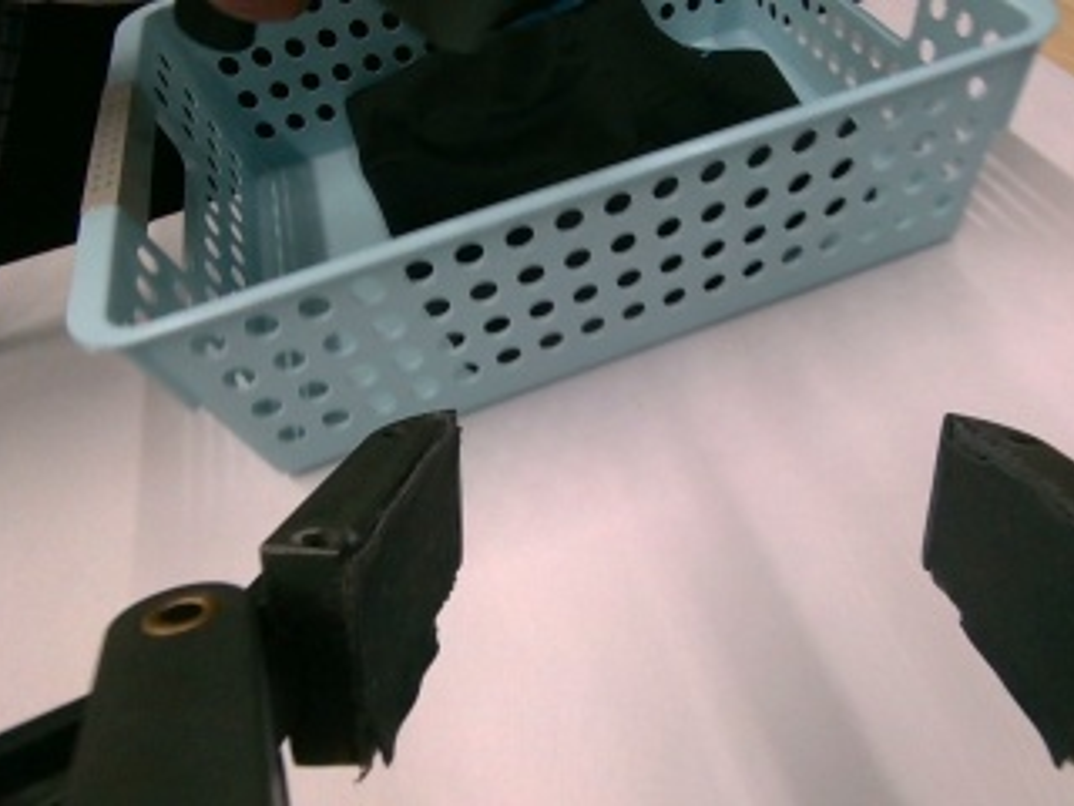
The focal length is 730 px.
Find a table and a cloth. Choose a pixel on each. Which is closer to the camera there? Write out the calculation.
Table: pixel (719, 555), depth ≈ 21.9 cm
Cloth: pixel (565, 102), depth ≈ 32.1 cm
Comparison: 21.9 < 32.1
Closer: table
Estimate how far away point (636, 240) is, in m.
0.23
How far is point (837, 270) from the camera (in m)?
0.27
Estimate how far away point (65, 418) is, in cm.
28.9
